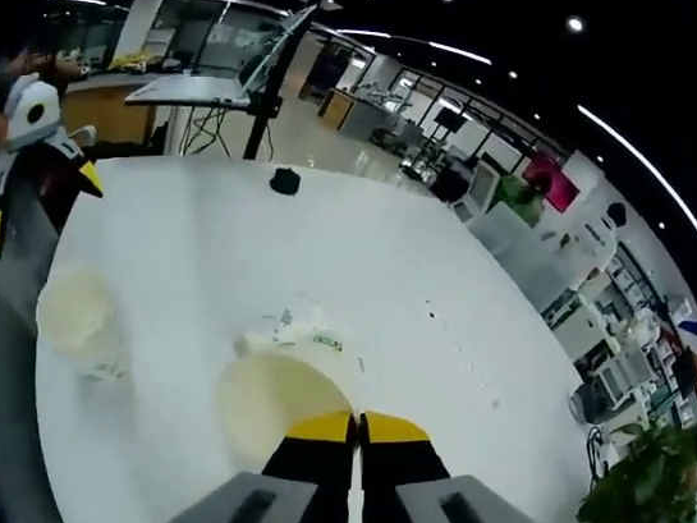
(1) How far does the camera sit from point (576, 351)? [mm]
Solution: 1739 mm
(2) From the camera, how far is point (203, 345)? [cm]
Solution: 25.0 cm
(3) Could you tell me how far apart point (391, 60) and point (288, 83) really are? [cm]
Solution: 245.3 cm
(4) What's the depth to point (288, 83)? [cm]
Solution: 486.7 cm
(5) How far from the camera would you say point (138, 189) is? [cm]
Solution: 36.3 cm
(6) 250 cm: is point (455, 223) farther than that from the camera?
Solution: no
